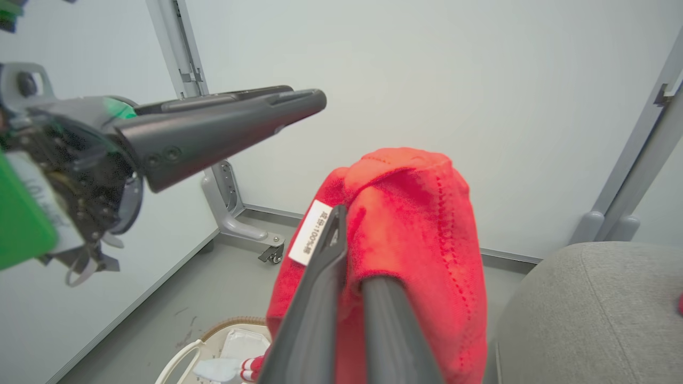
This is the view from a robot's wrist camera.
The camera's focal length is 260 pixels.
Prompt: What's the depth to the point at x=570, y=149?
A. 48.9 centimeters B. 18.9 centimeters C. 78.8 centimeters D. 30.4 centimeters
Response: A. 48.9 centimeters

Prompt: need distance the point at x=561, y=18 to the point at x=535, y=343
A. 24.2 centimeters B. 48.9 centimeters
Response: B. 48.9 centimeters

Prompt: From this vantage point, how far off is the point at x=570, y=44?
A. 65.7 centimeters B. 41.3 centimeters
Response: B. 41.3 centimeters

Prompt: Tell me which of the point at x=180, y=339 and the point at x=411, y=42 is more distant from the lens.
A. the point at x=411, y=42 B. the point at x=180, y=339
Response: B. the point at x=180, y=339

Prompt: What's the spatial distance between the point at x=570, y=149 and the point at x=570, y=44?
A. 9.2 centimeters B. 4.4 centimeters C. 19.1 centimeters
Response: C. 19.1 centimeters

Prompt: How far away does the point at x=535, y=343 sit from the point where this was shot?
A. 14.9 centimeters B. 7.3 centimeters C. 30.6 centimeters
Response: C. 30.6 centimeters

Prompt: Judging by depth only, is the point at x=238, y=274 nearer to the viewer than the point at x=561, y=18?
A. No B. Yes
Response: A. No

